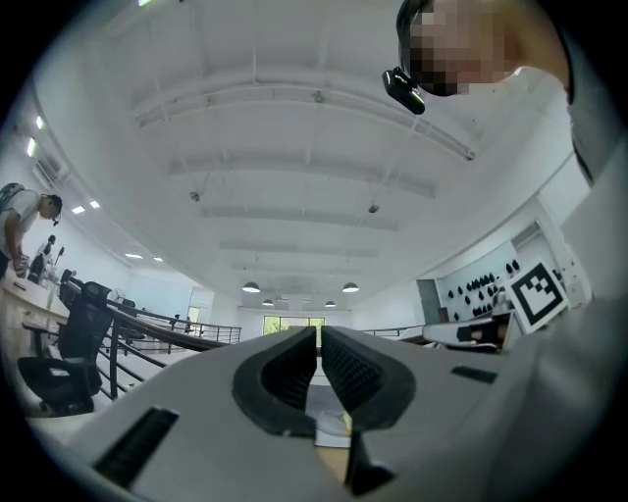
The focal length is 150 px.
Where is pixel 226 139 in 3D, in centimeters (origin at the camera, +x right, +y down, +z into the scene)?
(-149.4, -184.6, 189.7)

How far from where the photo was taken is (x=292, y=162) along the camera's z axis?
2.424 m

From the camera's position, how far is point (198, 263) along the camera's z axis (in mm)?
3885

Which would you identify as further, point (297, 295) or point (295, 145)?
point (297, 295)

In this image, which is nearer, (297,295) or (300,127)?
(300,127)

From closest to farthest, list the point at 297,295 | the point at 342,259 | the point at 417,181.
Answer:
the point at 417,181 < the point at 342,259 < the point at 297,295

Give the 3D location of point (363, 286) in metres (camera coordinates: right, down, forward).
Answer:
(2.035, 1.562, 6.151)

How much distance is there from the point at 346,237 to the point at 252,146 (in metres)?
3.391

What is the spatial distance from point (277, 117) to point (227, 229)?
134.64 inches

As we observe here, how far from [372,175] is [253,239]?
3.807 metres

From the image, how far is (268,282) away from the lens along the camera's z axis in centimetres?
670.9

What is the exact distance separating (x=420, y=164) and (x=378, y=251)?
3381 millimetres

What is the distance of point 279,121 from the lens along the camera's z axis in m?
1.745

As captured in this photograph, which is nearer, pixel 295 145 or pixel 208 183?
pixel 295 145

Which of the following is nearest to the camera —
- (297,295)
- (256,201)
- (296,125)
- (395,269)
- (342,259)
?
(296,125)

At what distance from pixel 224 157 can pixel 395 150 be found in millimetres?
3007

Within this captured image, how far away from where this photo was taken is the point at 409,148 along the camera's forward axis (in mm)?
2016

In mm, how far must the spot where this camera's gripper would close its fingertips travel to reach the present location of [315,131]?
2626

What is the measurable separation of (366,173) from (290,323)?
6.885 m

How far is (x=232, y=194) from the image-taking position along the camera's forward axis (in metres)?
3.027

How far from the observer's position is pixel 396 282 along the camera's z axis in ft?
13.967

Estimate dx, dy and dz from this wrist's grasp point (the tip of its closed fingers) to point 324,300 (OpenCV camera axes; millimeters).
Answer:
(395, 2480, 7192)

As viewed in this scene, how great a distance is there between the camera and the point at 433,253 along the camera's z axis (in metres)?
3.092

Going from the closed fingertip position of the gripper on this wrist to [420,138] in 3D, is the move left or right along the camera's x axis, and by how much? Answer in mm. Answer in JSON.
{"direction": "right", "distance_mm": 1722}

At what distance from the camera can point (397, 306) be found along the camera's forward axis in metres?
4.369

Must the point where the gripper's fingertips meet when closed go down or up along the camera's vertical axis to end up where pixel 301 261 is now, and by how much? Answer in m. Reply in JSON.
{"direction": "down", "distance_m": 0.344}

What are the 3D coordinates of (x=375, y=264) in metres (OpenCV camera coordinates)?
(2.262, 0.521, 5.466)
